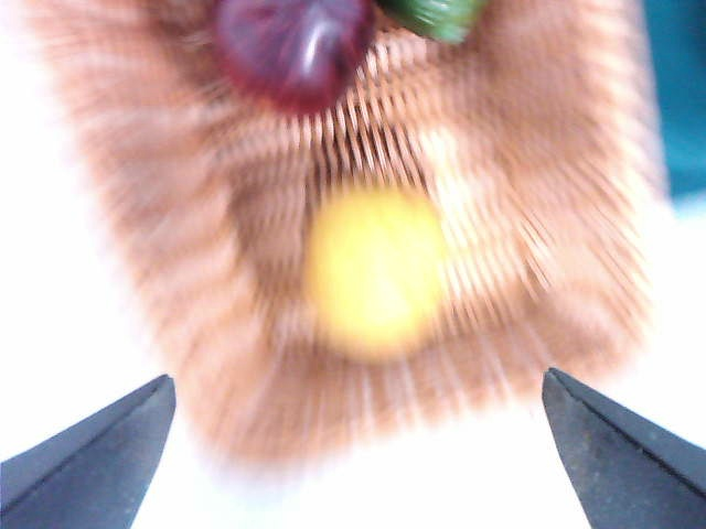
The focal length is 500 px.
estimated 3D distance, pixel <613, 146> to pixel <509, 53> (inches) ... 2.4
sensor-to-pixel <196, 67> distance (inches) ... 8.8
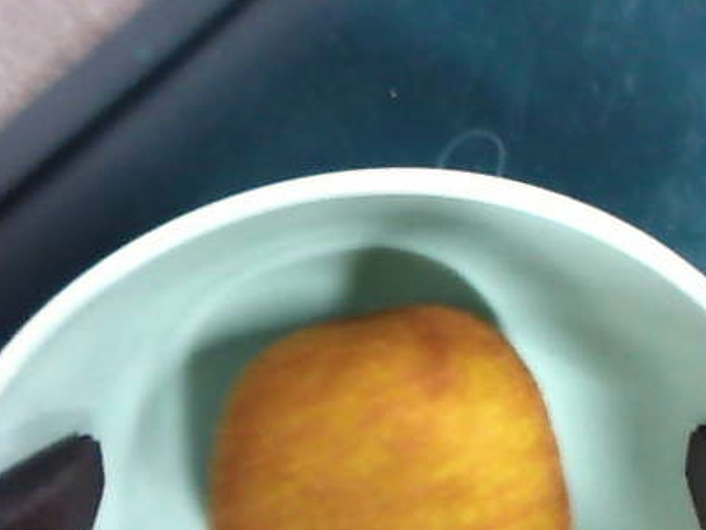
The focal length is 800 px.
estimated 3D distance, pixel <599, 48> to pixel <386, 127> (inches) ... 1.8
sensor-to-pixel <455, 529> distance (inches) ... 4.4
